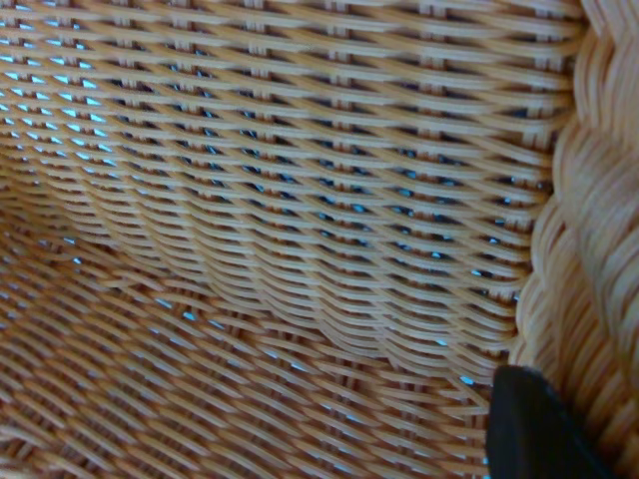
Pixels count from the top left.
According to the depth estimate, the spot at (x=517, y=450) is 94 mm from the camera.
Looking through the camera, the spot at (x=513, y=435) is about 99 mm away.
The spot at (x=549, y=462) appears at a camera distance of 90 mm.
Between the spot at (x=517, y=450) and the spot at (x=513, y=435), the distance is 6 mm.
